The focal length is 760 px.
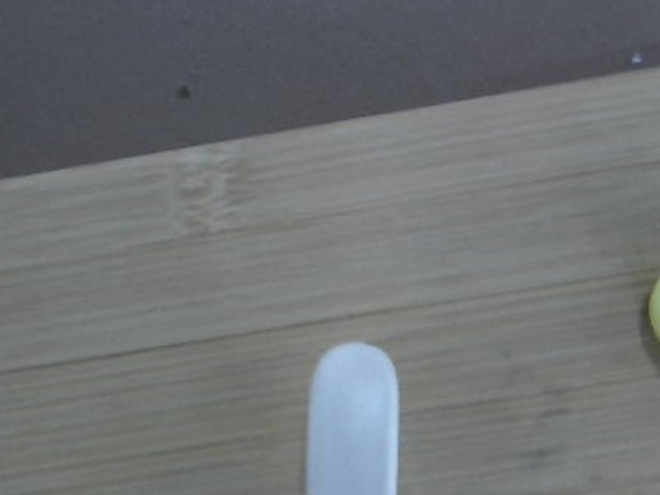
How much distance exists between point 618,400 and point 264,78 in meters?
0.107

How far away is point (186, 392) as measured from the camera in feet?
0.538

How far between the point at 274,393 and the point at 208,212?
0.042 m

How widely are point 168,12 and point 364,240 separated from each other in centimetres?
7.3

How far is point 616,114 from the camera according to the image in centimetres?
16.8

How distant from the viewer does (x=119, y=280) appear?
0.163 m

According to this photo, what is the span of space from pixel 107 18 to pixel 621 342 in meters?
0.138

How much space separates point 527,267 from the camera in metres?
0.167

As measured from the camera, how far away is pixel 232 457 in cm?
16.4

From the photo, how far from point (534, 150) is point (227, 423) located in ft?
0.291

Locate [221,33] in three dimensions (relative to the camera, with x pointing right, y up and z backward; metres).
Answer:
(-0.026, 0.051, -0.180)

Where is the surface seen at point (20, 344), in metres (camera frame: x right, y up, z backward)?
(-0.068, -0.021, -0.163)

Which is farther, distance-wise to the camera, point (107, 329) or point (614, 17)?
point (614, 17)

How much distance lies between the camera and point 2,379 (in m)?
0.162

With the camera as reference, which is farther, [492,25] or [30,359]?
[492,25]

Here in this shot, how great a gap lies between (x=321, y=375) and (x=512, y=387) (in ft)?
0.226

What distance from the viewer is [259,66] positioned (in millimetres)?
181

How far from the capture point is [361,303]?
165 millimetres

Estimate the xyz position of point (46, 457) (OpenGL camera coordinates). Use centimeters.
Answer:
(-6.2, -4.6, -16.3)

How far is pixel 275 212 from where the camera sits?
0.540 feet

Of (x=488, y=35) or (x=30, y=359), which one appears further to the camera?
(x=488, y=35)
